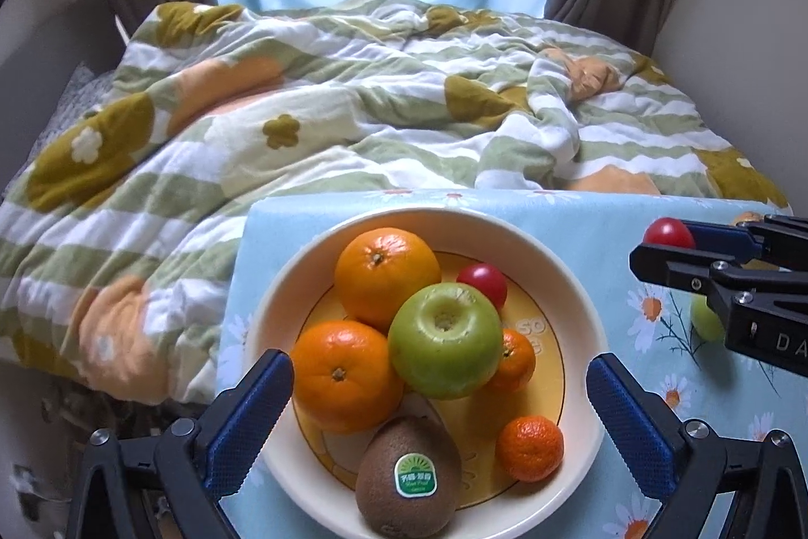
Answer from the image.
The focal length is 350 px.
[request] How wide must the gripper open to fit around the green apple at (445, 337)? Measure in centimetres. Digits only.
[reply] 4.8
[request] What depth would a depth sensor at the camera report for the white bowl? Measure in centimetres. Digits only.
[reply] 13.8
